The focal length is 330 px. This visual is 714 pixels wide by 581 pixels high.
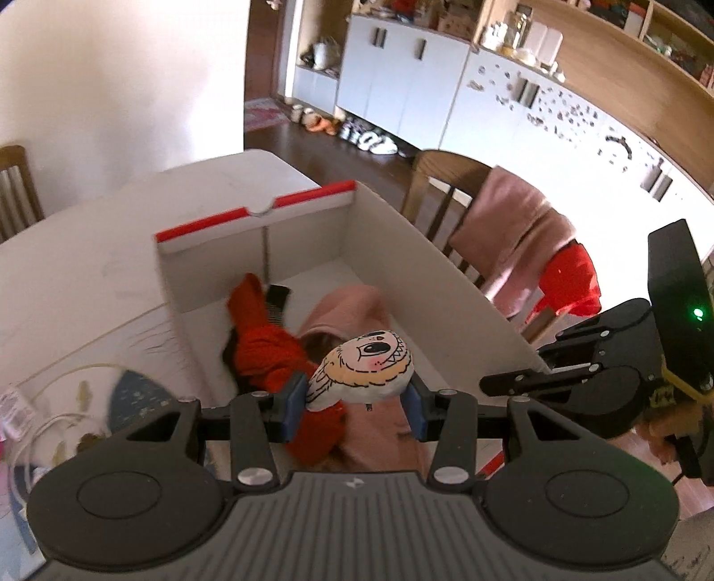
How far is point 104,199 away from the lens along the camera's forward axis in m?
0.414

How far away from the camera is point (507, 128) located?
149.5 centimetres

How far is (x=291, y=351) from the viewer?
0.248m

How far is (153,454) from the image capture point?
60 mm

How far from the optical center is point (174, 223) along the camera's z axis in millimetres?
405

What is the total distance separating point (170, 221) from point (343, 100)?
234.7 cm

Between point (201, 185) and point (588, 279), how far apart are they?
26.09 inches

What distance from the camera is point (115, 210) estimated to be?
1.320 feet

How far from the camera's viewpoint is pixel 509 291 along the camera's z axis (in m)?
0.623

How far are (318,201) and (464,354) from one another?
20.1 centimetres

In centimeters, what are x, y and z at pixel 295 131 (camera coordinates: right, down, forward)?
(-45.2, -129.0, 233.9)

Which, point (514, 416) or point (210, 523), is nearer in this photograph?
point (210, 523)

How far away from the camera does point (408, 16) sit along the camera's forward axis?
1720 millimetres

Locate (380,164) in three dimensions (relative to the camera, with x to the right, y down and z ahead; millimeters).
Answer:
(183, -911, 2162)

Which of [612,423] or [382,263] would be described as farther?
[382,263]

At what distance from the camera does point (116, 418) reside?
0.773 ft

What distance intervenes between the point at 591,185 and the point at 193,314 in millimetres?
1759

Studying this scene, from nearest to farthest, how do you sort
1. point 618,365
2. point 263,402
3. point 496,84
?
point 263,402
point 618,365
point 496,84

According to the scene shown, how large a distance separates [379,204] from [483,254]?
0.426 metres

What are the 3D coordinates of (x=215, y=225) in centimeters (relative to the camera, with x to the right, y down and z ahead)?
(-11.8, -6.3, 26.6)

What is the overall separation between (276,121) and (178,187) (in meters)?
2.338

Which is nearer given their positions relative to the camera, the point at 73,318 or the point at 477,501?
the point at 477,501

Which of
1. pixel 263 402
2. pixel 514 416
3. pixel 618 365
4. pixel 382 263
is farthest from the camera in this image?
pixel 382 263
